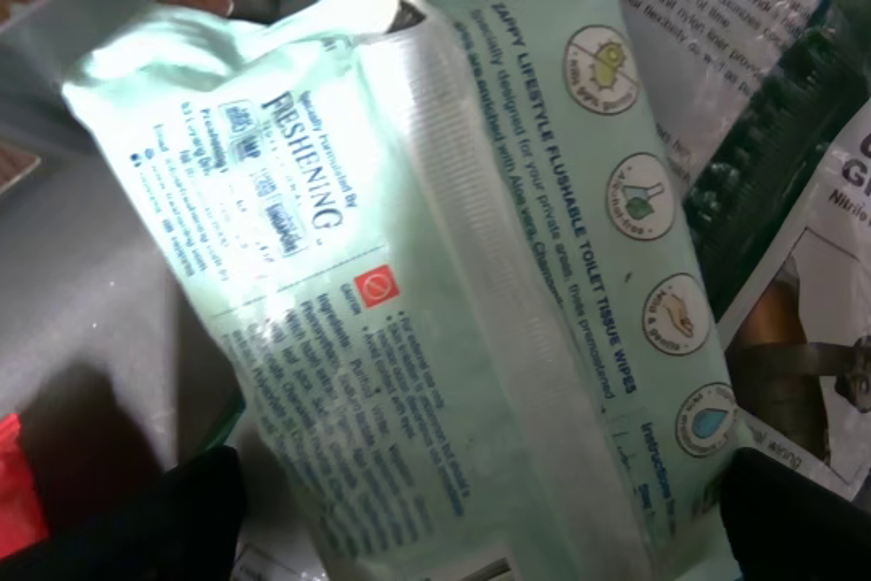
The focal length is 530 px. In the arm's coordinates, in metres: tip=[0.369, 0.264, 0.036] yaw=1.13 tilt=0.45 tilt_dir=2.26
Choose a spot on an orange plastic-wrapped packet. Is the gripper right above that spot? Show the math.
Orange plastic-wrapped packet: at (2, 526)
Spot straight below the gripper: (472, 475)
Gap right in the image ~ -0.071 m
Gap up in the image ~ 0.000 m
Image right, in the arm's axes = (cos(yaw), sin(yaw)) = (cos(1.13), sin(1.13)) = (0.427, 0.904)
Image up, in the arm's axes = (-sin(yaw), cos(yaw)) = (-0.904, 0.427)
Move = gap right * image right + gap up * image up = -0.071 * (0.427, 0.904) + 0.000 * (-0.904, 0.427) = (-0.030, -0.064) m
New position = tip + move = (0.369, 0.264) + (-0.030, -0.064) = (0.339, 0.200) m
Distance to move = sqrt((-0.030)**2 + (-0.064)**2) = 0.071 m
Lined up (within 0.02 m)? 0.071 >= 0.02, so no
